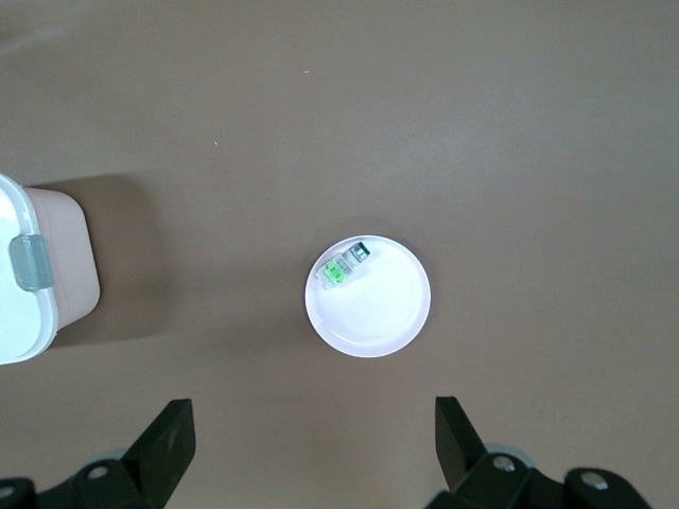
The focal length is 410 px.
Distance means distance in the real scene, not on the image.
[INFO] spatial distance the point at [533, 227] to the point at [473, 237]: 9 centimetres.
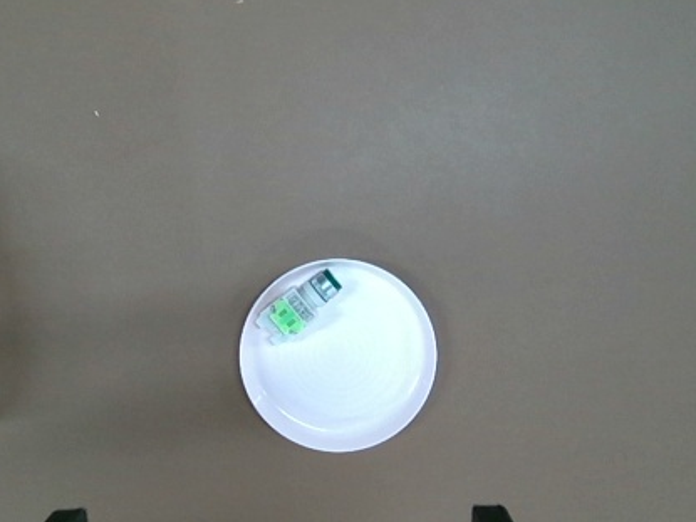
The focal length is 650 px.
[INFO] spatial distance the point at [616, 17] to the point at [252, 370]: 46 centimetres.
